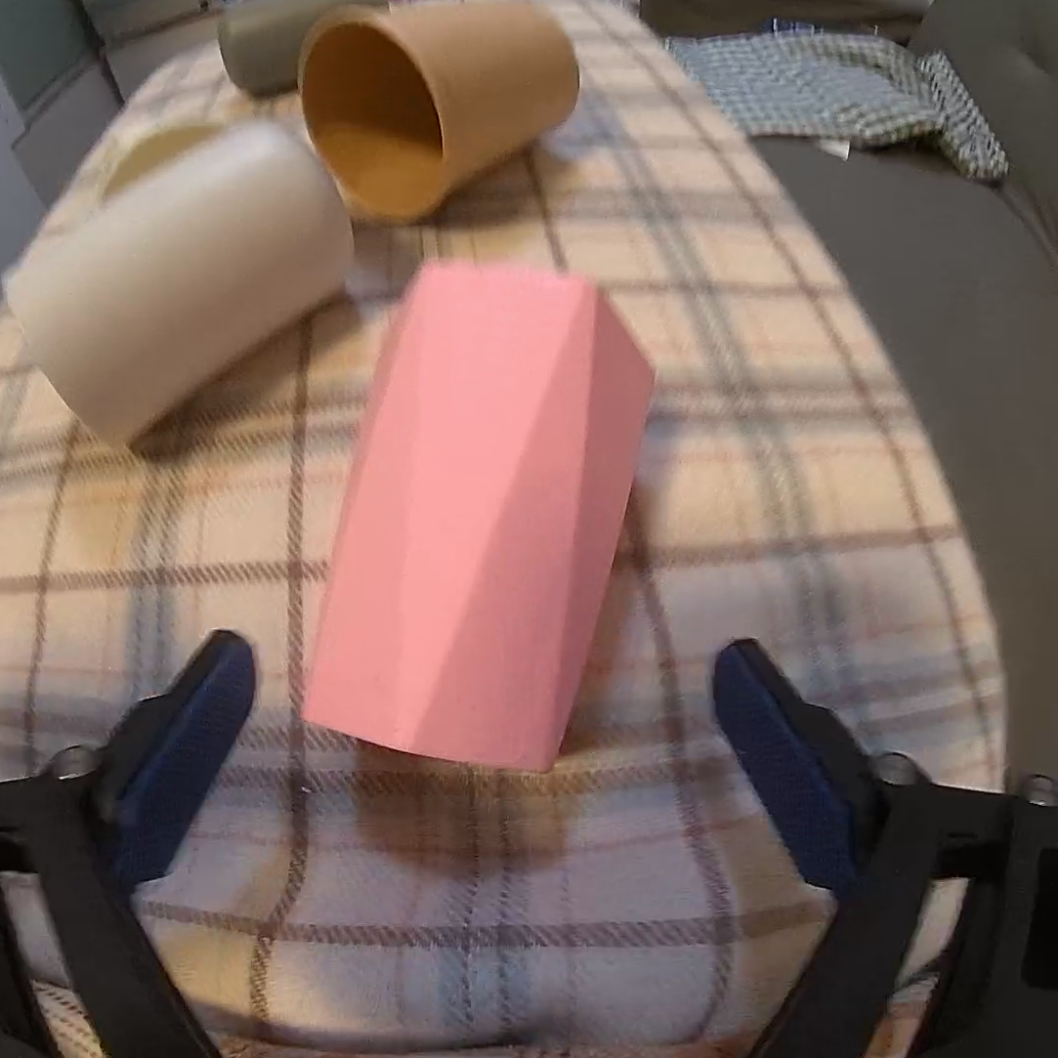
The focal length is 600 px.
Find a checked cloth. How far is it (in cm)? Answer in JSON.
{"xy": [359, 910], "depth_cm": 11.3}
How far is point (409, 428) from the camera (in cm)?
11.2
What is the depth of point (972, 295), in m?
0.476
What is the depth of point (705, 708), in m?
0.134
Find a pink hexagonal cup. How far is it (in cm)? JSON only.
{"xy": [494, 465], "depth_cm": 10.6}
